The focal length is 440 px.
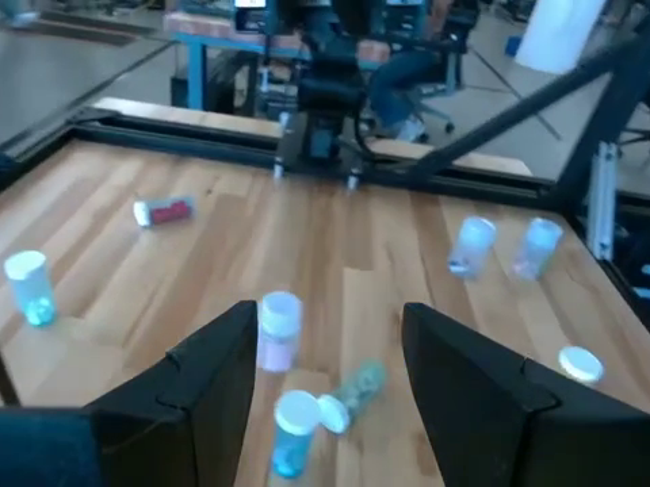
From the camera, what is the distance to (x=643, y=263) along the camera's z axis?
680mm

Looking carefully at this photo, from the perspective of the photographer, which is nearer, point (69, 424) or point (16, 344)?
point (69, 424)

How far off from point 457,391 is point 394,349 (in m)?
0.323

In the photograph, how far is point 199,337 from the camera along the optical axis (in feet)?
0.265

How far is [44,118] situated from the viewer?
257.7cm

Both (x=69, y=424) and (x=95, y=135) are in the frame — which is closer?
(x=69, y=424)

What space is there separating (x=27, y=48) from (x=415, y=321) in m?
4.614

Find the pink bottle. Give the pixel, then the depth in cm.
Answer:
(278, 329), 32.4 cm

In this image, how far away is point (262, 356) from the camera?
1.143ft

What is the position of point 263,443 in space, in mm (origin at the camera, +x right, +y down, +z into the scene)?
(-44, 141, 306)

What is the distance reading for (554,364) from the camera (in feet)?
1.337

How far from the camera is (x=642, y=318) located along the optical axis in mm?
485

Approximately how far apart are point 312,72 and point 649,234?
0.536 m

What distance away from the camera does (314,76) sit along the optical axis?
22.68 inches

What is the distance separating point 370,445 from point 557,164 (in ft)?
9.824

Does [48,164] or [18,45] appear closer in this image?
[48,164]

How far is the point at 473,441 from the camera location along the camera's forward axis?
0.076 metres

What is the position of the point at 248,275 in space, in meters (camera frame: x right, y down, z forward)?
(-0.079, 0.033, 0.445)
